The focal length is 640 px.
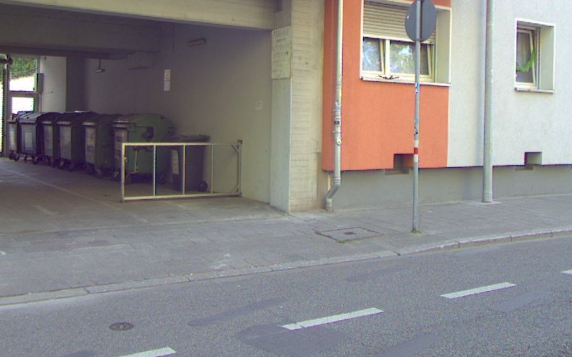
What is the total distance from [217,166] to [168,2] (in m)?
3.72

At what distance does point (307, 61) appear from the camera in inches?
401

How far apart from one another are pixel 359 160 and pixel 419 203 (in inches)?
51.7

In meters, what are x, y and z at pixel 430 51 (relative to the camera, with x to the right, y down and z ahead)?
(2.66, -2.27, 12.06)

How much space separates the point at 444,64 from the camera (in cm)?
1188

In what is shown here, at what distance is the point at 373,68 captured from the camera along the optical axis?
1133cm

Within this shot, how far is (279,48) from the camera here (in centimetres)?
1014

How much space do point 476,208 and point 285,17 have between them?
4.45 meters

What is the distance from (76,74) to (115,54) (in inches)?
120

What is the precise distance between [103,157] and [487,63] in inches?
327

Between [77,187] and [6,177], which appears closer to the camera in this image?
[77,187]

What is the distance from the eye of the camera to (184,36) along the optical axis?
514 inches

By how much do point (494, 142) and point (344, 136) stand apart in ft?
12.5

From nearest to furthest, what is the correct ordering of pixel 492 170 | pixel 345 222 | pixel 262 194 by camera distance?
pixel 345 222 < pixel 262 194 < pixel 492 170

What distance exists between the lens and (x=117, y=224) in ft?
27.4

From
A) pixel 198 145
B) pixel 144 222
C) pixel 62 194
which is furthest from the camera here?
pixel 198 145

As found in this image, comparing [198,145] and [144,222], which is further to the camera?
[198,145]

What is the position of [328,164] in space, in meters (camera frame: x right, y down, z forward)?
(0.65, -0.23, 10.37)

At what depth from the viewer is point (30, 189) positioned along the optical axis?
10.9m

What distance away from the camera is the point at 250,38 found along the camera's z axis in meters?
11.1

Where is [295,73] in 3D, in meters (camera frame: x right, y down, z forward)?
(0.14, -1.60, 10.07)

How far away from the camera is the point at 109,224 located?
830cm

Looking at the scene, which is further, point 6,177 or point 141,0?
point 6,177
